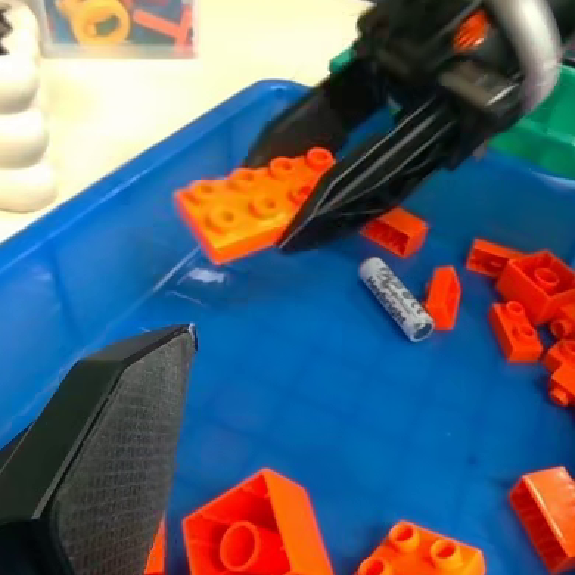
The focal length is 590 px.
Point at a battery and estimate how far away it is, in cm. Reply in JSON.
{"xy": [395, 298], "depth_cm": 26.1}
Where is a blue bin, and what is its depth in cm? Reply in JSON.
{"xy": [395, 429], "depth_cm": 22.4}
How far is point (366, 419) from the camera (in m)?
0.225
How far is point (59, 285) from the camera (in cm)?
19.8
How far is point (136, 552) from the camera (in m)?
0.075
